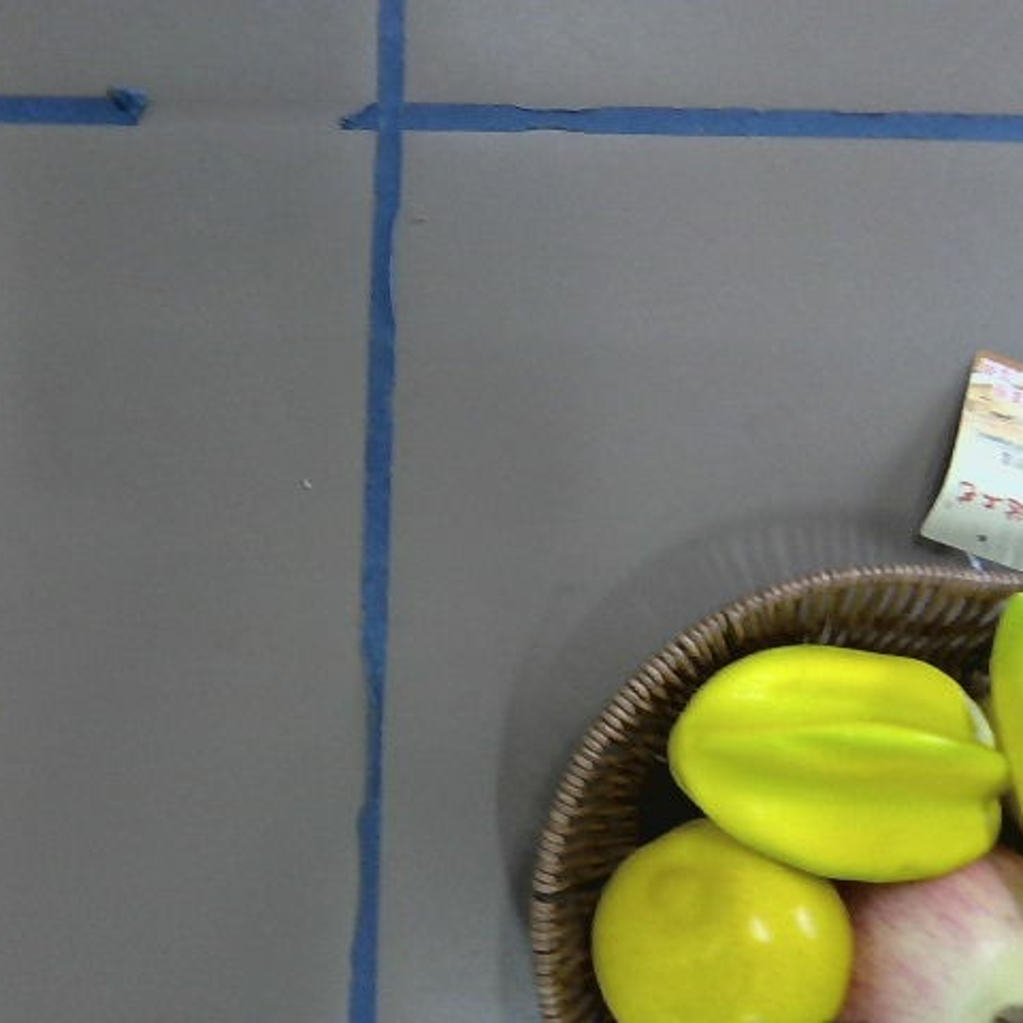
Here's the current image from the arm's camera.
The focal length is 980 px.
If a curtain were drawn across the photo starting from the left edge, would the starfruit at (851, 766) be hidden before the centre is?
No.
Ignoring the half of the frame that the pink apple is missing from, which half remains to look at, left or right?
Right.
